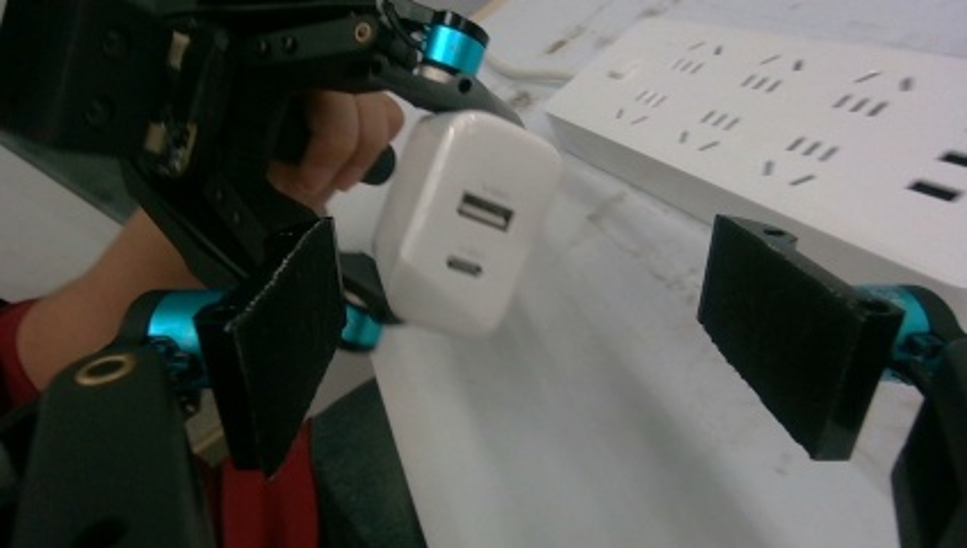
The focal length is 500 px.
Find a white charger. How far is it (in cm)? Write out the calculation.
Pixel: (477, 170)
Endpoints: (421, 326), (498, 120)
Size in the image = √((498 − 421)² + (326 − 120)²) = 220 px
True size ≈ 5.9 cm
Depth = focal length × true size ÷ size in the image = 500 × 5.9 ÷ 220 = 13.4 cm
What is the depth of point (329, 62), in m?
0.153
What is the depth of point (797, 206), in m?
0.171
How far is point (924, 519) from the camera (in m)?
0.063
